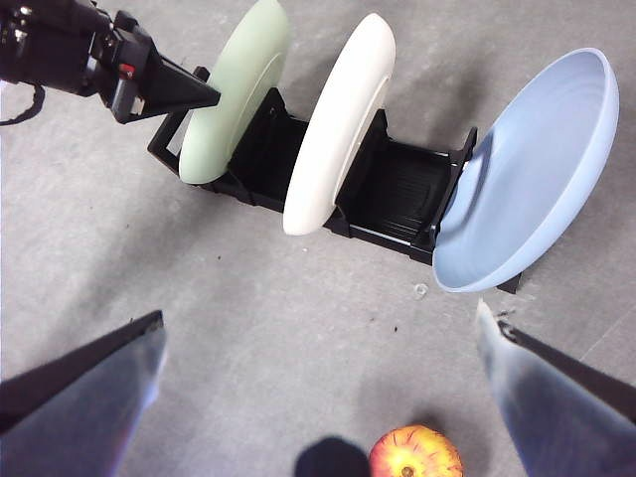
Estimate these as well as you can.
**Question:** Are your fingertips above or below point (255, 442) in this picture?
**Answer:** above

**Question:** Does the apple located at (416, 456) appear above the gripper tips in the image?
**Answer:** no

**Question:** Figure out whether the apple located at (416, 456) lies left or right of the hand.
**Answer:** right

